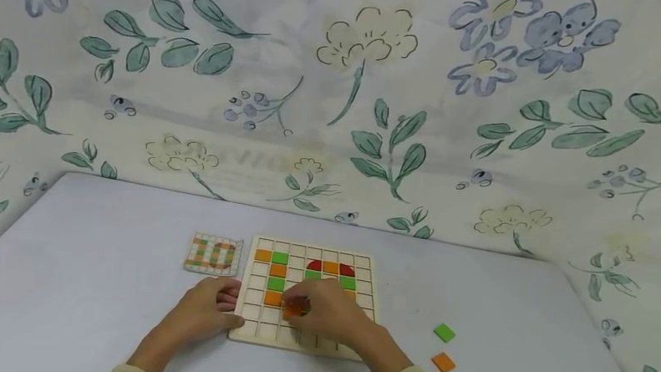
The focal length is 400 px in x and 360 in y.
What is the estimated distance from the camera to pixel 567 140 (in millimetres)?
649

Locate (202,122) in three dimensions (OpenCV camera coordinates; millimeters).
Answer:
(-210, -115, 646)

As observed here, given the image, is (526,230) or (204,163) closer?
(204,163)

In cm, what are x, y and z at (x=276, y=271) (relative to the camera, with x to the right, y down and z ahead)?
(-9.0, 15.5, 66.0)

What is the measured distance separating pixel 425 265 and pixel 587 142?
33.8 centimetres

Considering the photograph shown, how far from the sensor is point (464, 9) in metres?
0.515

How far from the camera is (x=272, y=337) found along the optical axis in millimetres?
571

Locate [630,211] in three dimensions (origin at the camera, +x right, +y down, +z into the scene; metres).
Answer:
(0.477, 0.045, 0.691)

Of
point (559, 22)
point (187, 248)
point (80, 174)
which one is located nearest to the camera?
point (559, 22)

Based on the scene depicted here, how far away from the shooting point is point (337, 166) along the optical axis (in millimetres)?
705

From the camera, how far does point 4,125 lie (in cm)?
54.7

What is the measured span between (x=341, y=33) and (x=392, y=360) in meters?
0.459

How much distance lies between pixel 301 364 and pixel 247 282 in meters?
0.158

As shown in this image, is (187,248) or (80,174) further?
(80,174)

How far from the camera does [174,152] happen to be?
69.0cm

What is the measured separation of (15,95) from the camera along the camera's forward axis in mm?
553

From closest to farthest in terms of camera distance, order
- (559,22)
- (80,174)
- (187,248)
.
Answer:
1. (559,22)
2. (187,248)
3. (80,174)

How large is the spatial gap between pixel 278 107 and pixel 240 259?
0.282m

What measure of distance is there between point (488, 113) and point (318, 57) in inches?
10.86

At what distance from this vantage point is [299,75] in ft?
1.932

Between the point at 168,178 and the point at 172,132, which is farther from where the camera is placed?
the point at 168,178

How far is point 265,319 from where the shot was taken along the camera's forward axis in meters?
0.592

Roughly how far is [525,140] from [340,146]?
0.956 feet
